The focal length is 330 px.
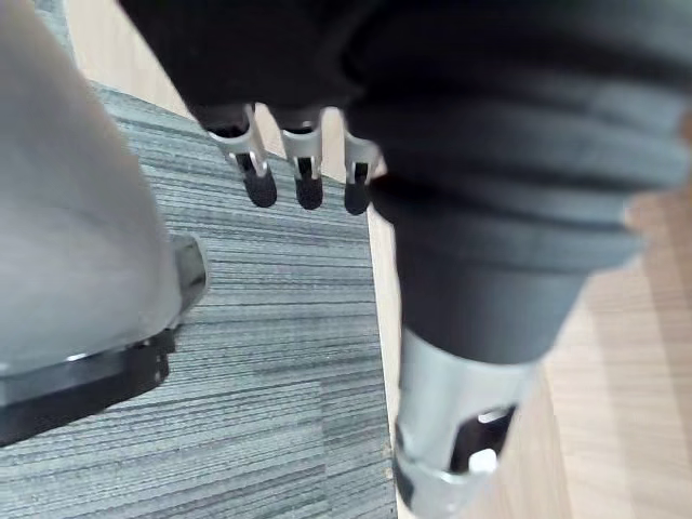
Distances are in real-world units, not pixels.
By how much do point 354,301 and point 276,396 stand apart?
0.183m

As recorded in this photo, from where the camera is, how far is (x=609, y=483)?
506 mm

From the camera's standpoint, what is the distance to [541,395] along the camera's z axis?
57.8 centimetres

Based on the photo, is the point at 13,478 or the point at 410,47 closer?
the point at 410,47

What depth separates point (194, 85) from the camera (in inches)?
2.45

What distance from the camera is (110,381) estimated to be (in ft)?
0.313

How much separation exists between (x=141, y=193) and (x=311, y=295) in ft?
1.365

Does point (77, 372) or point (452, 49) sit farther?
point (77, 372)

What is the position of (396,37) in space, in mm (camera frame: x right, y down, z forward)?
(5, -28, 40)

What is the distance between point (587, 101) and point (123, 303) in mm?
104

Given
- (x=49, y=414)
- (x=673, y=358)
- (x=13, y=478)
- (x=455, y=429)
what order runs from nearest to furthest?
1. (x=455, y=429)
2. (x=49, y=414)
3. (x=13, y=478)
4. (x=673, y=358)

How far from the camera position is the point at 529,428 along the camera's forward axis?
1.797 feet

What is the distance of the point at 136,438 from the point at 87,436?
0.045 meters

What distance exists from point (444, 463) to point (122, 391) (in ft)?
0.314

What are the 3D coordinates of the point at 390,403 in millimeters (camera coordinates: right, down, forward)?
(60, 215, 515)

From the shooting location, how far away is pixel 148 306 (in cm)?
9.6

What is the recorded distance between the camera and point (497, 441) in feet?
0.227

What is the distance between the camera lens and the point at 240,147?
4.58 inches

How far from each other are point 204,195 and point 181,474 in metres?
0.345

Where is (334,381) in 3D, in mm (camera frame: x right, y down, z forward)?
(-28, 167, 481)

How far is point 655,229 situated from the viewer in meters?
0.471

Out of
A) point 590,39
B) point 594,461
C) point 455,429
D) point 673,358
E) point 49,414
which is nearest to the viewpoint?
point 590,39

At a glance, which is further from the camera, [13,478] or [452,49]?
[13,478]
